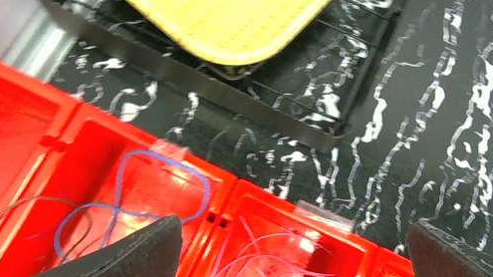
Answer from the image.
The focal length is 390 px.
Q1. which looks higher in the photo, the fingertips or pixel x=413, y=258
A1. the fingertips

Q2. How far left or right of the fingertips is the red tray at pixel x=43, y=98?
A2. 7.0 in to the left

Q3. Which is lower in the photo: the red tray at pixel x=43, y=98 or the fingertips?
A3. the fingertips

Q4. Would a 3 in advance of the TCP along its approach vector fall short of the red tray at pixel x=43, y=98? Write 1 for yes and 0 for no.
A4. 1

